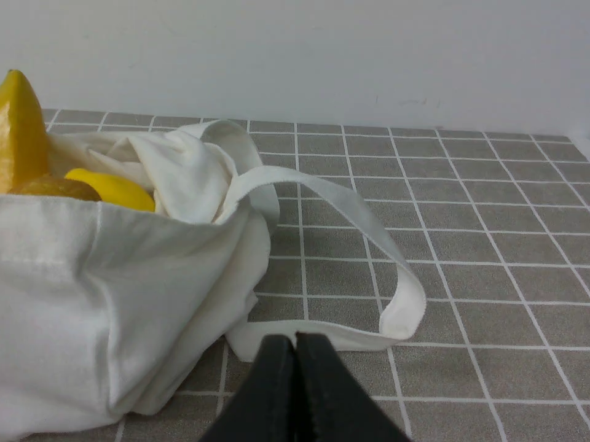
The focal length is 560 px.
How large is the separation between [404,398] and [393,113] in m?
0.360

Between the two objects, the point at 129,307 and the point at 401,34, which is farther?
the point at 401,34

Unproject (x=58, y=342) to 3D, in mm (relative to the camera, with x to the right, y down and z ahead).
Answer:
(-109, 56, 252)

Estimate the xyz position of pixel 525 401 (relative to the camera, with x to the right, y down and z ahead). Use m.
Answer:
(0.131, 0.103, 0.325)

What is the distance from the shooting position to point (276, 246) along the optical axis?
0.419 metres

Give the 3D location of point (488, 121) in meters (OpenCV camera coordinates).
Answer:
(0.207, -0.106, 0.612)

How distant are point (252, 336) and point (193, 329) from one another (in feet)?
0.151

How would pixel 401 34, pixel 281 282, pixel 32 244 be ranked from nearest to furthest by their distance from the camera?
pixel 32 244
pixel 281 282
pixel 401 34

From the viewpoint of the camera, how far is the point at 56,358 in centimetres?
25.2

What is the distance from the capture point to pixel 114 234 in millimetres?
254

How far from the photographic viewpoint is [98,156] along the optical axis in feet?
1.125

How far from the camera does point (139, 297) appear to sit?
0.262 meters

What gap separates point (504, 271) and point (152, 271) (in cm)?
27.0

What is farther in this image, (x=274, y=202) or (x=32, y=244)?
(x=274, y=202)

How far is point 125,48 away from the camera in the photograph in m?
0.544

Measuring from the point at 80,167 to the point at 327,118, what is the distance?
0.323 metres

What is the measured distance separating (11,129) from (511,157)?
46.6 cm

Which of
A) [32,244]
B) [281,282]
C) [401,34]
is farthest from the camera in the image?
[401,34]

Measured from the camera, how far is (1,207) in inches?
9.70

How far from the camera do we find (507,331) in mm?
371

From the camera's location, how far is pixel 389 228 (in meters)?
0.453

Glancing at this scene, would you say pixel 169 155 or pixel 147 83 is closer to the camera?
pixel 169 155

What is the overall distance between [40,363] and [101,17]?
382mm
